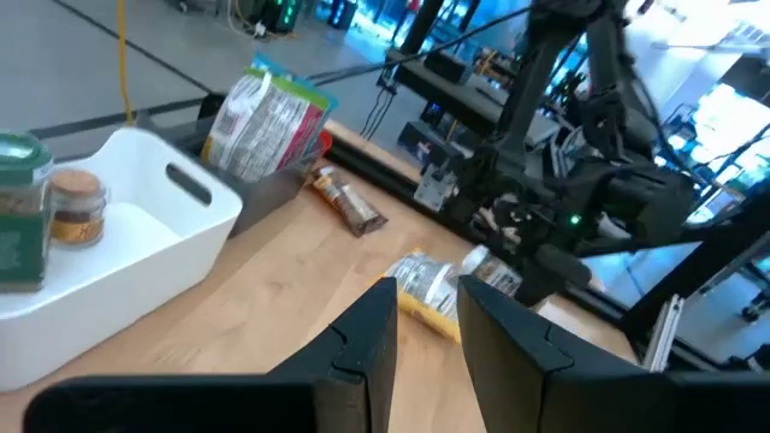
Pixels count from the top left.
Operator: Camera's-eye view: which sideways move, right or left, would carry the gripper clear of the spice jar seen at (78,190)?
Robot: right
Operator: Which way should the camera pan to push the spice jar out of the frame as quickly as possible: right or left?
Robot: right
